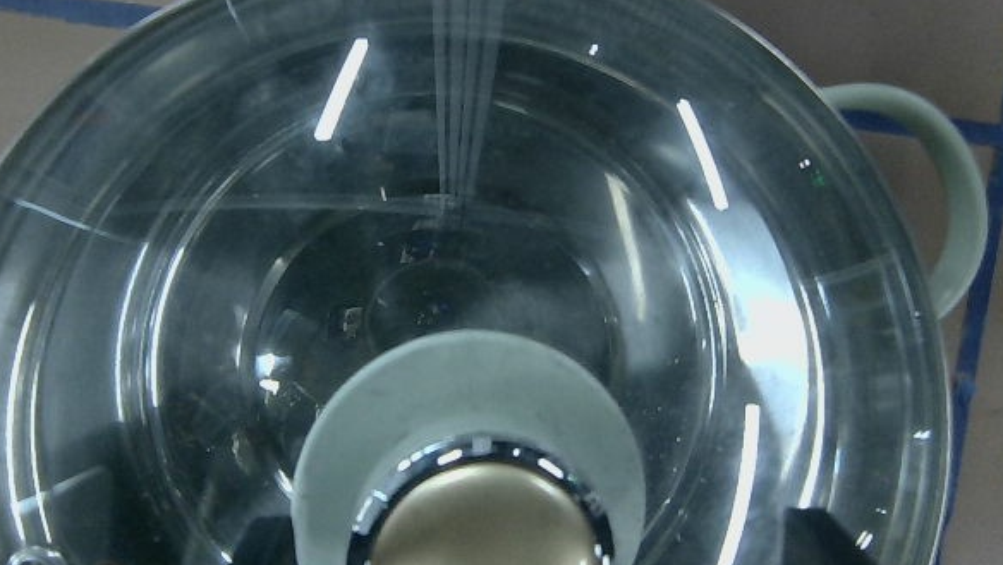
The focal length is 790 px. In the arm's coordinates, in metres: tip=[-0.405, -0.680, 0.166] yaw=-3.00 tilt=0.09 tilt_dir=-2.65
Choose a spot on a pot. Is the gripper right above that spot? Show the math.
Pot: at (445, 340)
Spot straight below the gripper: (533, 530)
Offset right in the image ≈ -0.018 m
Offset up in the image ≈ 0.040 m
Image right, in the arm's axes = (cos(yaw), sin(yaw)) = (cos(-3.00), sin(-3.00)) = (-0.990, -0.141)
Image up, in the arm's axes = (-sin(yaw), cos(yaw)) = (0.141, -0.990)
Move = offset right × image right + offset up × image up = -0.018 × (-0.990, -0.141) + 0.040 × (0.141, -0.990) = (0.023, -0.037) m
New position = tip + move = (-0.405, -0.680) + (0.023, -0.037) = (-0.382, -0.717) m
Distance to move = √(0.023² + (-0.037)²) = 0.044 m
Lined up (within 0.02 m)? 0.044 ≥ 0.02, so no
